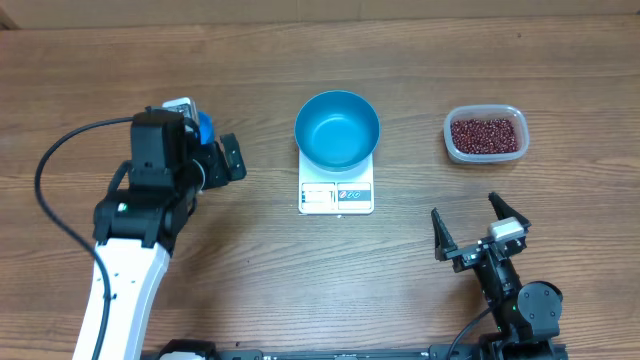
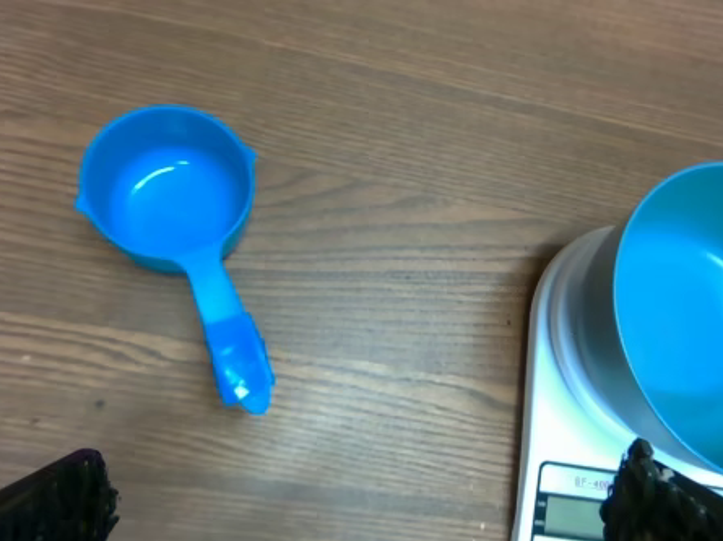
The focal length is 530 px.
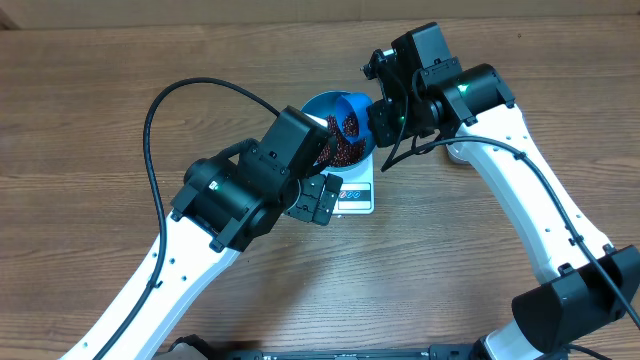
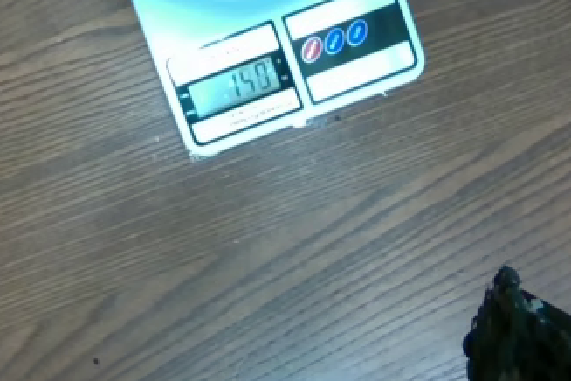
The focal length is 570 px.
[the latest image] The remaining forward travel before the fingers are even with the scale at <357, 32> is 9.9 inches.
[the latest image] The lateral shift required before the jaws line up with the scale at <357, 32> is 3.3 inches right.
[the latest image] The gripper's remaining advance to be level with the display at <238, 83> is 9.5 inches.
